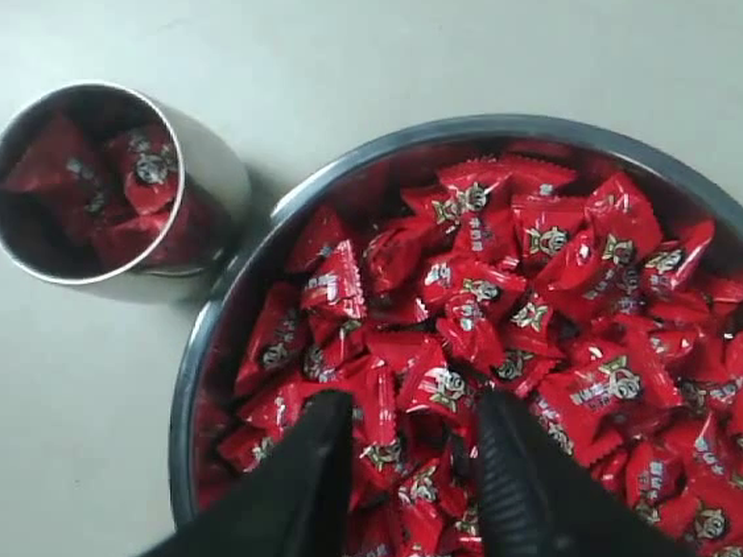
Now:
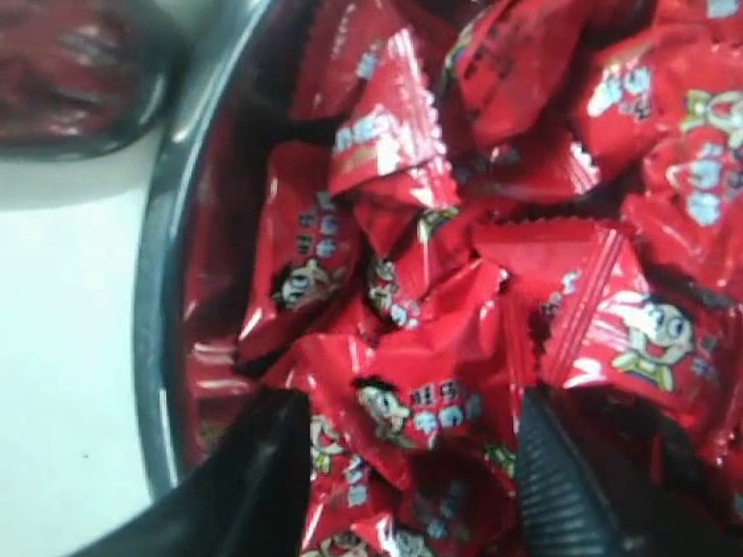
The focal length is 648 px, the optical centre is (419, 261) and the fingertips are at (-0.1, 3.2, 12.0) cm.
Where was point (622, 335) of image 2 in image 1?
[434, 386]
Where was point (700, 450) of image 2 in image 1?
[469, 449]
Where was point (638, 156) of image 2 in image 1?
[443, 303]
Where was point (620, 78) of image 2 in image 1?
[438, 270]
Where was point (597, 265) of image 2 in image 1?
[424, 354]
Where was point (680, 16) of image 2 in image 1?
[462, 248]
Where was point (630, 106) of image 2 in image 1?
[442, 282]
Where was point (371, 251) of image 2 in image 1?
[311, 343]
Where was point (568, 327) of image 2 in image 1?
[410, 383]
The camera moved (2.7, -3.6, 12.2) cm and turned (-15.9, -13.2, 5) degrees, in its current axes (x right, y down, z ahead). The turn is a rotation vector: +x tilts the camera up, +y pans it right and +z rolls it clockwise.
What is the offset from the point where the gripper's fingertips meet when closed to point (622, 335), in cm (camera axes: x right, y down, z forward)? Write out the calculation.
Same point in image 1: (434, 386)
Lens distortion: small
Without the rotation = (434, 386) rotated by (15.9, 13.2, -5) degrees = (590, 197)
Disparity in y = 197 - 335 = -138 px
Pixels from centre = 197 - 261 = -64 px
Depth = (focal length * move down - pixels from centre * move ahead) / disparity = (648 * (-3.6) - (-64) * 12.2) / (-138) = (-2332.8 - (-780.8)) / (-138) = -1552 / (-138) = 11.2 cm
Right of the camera = (x - centre x) * depth / focal length = (622 - 419) * 11.2 / 648 = 3.5 cm
Down from the camera = (y - centre y) * depth / focal length = (335 - 261) * 11.2 / 648 = 1.3 cm
Offset = (right, down, depth) - fingertips = (3.5, 1.3, 11.2) - (-0.1, 3.2, 12.0) = (3.6, -1.9, -0.8) cm
If I closed now, would that point be between the fingertips? no
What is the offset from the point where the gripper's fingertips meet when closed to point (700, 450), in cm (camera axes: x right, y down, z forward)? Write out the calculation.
Same point in image 1: (469, 449)
Lens distortion: small
Without the rotation = (469, 449) rotated by (15.9, 13.2, -5) degrees = (629, 256)
Disparity in y = 256 - 450 = -194 px
Pixels from centre = 256 - 261 = -5 px
Depth = (focal length * move down - pixels from centre * move ahead) / disparity = (648 * (-3.6) - (-5) * 12.2) / (-194) = (-2332.8 - (-61)) / (-194) = -2271.8 / (-194) = 11.7 cm
Right of the camera = (x - centre x) * depth / focal length = (700 - 419) * 11.7 / 648 = 5.1 cm
Down from the camera = (y - centre y) * depth / focal length = (450 - 261) * 11.7 / 648 = 3.4 cm
Offset = (right, down, depth) - fingertips = (5.1, 3.4, 11.7) - (-0.1, 3.2, 12.0) = (5.2, 0.2, -0.3) cm
If I closed now, would that point be between the fingertips? no
